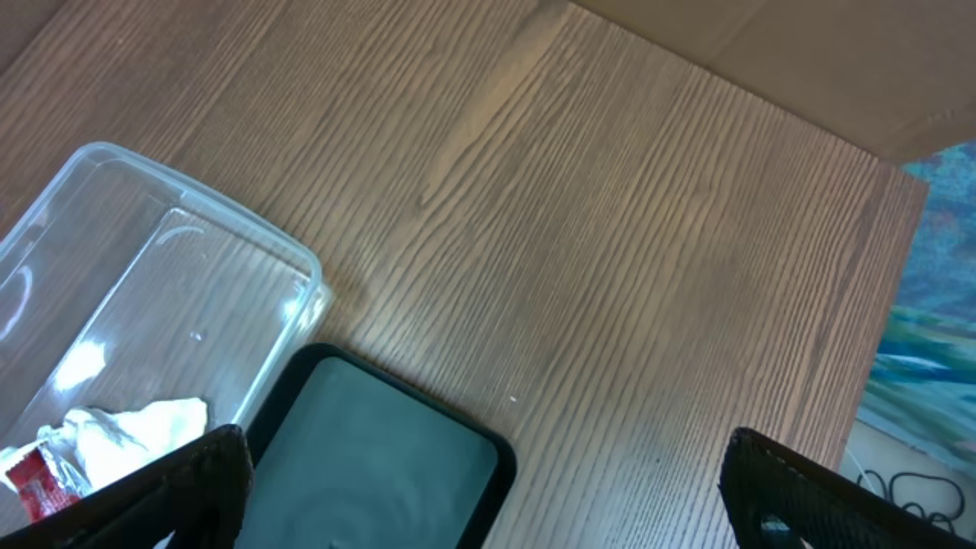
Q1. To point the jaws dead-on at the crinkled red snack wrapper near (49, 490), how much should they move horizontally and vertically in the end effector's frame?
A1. Go 312 millimetres left and 216 millimetres down.

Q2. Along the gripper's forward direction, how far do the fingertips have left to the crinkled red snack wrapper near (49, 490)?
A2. Roughly 181 millimetres.

